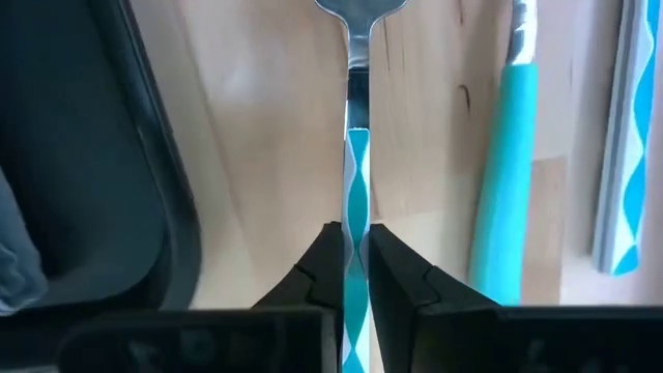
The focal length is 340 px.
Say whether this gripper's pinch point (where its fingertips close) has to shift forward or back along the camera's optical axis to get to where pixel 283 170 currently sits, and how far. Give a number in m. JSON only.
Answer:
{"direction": "forward", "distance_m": 0.031}

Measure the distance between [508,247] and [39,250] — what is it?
0.197 m

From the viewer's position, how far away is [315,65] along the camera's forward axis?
12.7cm

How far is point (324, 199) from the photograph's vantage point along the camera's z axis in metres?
0.142

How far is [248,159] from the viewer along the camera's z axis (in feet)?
0.456

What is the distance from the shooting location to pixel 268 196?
0.144 meters

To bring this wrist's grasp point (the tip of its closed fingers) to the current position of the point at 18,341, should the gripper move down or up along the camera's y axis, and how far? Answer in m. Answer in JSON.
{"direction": "down", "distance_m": 0.058}

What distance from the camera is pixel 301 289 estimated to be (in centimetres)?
6.5

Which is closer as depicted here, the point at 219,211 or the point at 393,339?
the point at 393,339

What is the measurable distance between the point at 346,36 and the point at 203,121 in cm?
6.4

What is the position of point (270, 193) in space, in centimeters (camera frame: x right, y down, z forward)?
(-2.5, 0.3, 14.3)

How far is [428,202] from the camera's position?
14.7cm

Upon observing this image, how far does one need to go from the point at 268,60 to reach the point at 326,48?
2.3 cm

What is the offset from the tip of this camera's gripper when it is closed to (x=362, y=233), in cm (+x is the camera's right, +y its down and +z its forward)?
(-0.1, -0.4, -0.9)

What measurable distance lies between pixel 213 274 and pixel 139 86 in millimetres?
83

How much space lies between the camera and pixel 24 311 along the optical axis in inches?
6.20

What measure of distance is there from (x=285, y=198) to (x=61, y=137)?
0.095 m

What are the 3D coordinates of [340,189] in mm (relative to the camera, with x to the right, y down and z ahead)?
(4, 2, 141)

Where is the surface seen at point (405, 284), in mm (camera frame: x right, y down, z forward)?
(15, 19, 66)

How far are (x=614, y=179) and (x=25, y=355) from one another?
26.9 centimetres

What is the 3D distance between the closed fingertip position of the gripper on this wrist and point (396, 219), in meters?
0.045

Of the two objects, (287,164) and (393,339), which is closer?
(393,339)

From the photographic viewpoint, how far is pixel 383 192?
0.146m

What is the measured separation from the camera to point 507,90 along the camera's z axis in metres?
0.123
